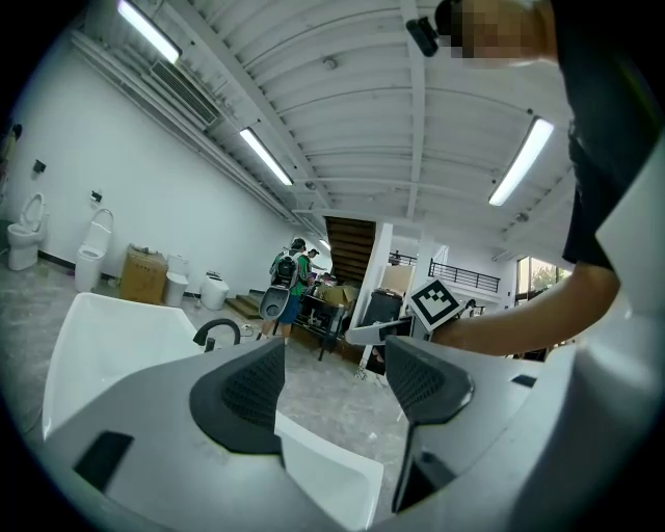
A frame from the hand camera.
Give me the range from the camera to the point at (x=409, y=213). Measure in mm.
2571 millimeters
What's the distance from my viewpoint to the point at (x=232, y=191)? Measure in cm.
276.3 centimeters
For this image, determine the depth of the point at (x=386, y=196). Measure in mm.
2663 millimeters
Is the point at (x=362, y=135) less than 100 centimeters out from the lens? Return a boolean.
false
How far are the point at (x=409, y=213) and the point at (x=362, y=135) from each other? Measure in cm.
154.4 centimeters
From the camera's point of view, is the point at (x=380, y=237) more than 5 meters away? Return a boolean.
false
